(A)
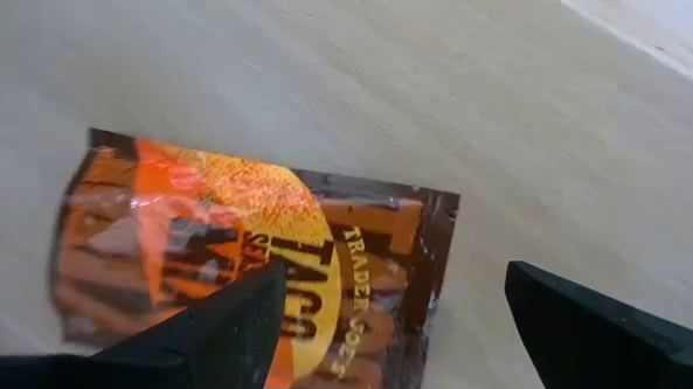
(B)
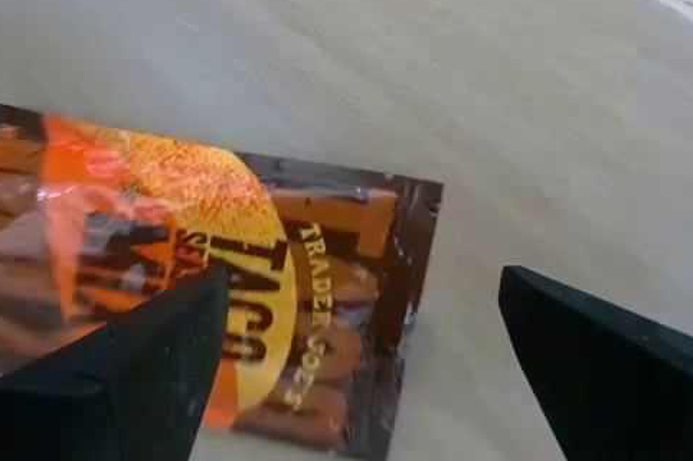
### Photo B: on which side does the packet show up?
Left

